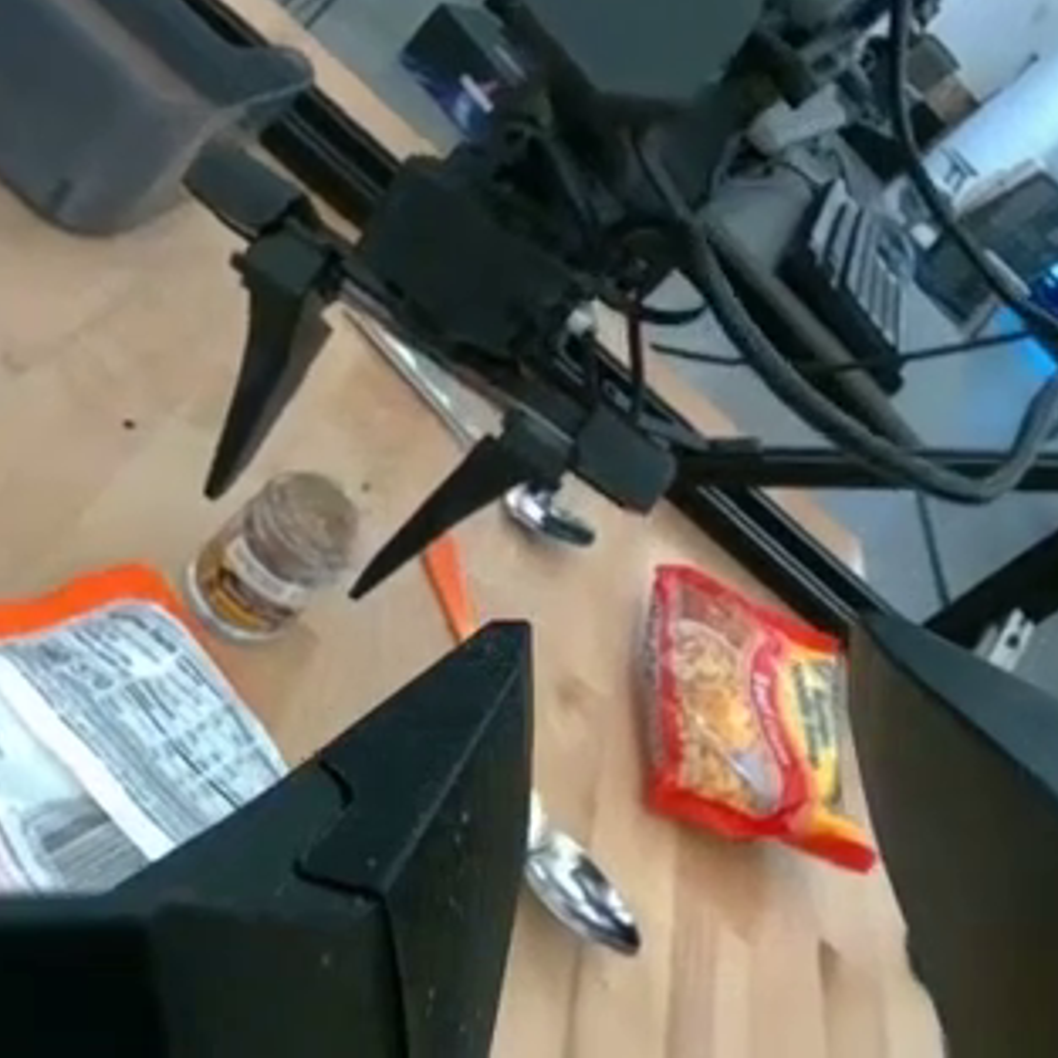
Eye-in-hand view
Q1. Knock the orange ramen packet at pixel (15, 741) into the small jar at pixel (272, 562): which way does the small jar at pixel (272, 562) go on camera, left or right?
A. left B. right
A1. B

Q2. Is it true that the orange ramen packet at pixel (15, 741) is anywhere but the left half of the image?
A. yes B. no
A2. B

